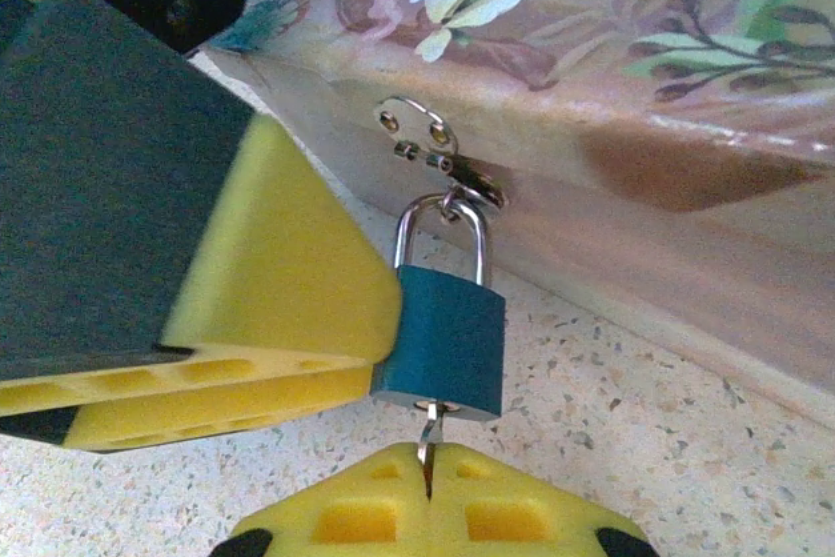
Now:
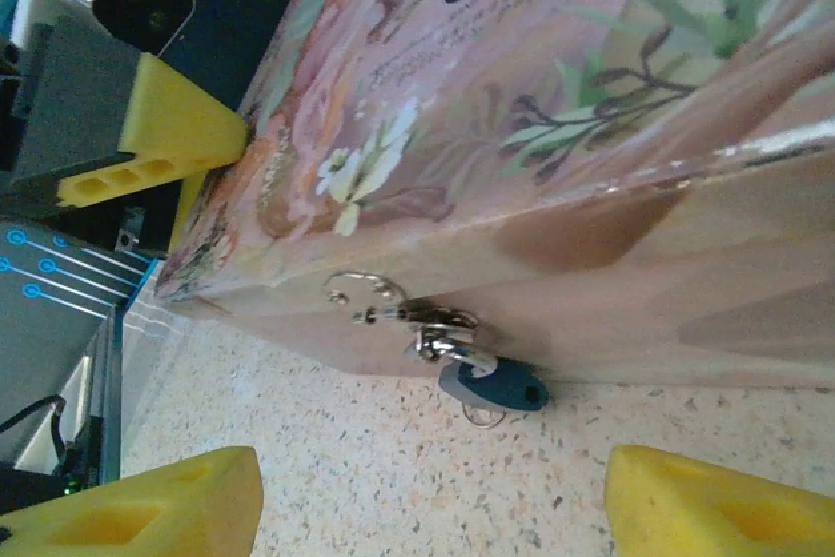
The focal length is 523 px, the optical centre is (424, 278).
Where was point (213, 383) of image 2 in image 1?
hidden
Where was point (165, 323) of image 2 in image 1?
hidden
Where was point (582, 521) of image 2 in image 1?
[644, 424]
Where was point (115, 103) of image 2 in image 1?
out of view
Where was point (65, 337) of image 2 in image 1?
out of view
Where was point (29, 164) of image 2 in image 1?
out of view
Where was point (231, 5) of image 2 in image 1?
out of view
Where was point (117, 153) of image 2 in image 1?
out of view
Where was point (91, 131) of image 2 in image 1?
out of view
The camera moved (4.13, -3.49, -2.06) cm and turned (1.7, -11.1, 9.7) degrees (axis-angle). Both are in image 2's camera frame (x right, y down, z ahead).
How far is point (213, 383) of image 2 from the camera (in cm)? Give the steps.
Match in image 1: hidden, so can't triangulate
Estimated depth ≈ 33.4 cm
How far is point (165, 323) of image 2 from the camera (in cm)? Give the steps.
Match in image 1: hidden, so can't triangulate
Estimated depth ≈ 46.9 cm
